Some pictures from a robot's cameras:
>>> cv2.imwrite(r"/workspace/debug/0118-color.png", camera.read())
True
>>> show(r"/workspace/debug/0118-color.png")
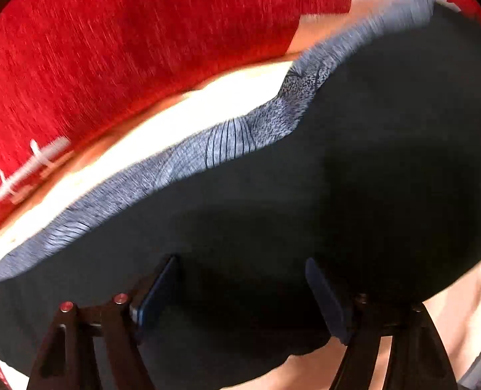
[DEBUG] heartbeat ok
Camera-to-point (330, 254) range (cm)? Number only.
10.6

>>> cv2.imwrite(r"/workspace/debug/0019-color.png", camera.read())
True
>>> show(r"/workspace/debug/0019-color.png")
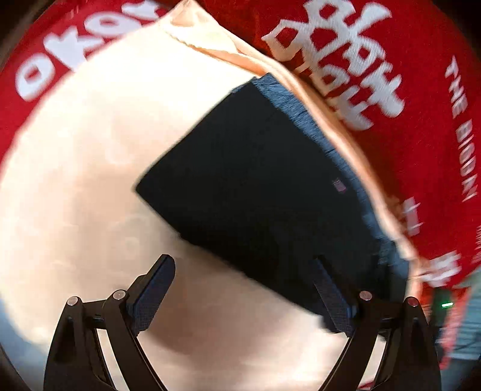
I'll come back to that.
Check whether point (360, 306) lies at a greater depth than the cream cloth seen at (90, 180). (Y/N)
N

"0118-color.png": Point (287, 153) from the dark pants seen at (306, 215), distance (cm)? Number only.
4.3

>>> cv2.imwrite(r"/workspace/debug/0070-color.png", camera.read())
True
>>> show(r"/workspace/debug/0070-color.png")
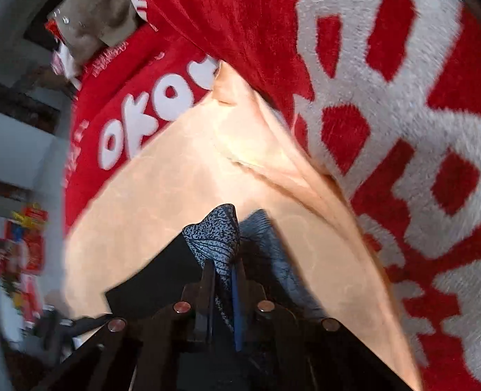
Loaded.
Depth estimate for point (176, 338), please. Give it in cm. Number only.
6.2

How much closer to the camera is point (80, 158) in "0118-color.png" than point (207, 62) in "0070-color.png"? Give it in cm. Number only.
14.4

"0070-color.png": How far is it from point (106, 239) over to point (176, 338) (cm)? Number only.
26.0

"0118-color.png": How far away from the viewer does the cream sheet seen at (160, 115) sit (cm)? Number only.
18.4

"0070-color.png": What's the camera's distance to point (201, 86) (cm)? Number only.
30.1

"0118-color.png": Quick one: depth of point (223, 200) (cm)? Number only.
13.2

